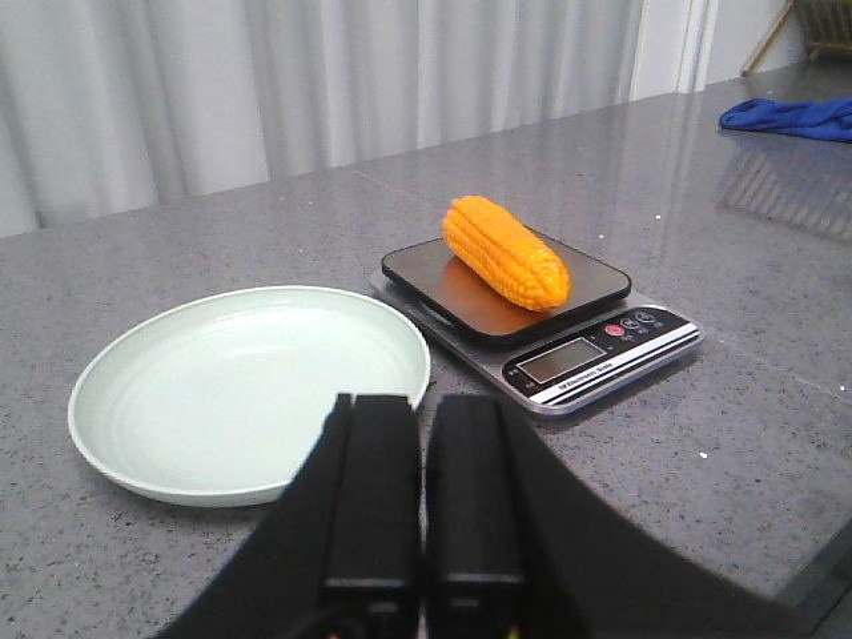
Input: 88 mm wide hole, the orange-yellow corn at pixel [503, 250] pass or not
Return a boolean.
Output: true
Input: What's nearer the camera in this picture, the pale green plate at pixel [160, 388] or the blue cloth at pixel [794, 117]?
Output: the pale green plate
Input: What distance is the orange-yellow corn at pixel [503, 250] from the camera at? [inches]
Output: 17.0 in
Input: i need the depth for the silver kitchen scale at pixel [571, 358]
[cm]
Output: 39.8 cm
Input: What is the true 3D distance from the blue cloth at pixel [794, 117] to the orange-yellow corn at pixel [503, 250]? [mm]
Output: 716 mm
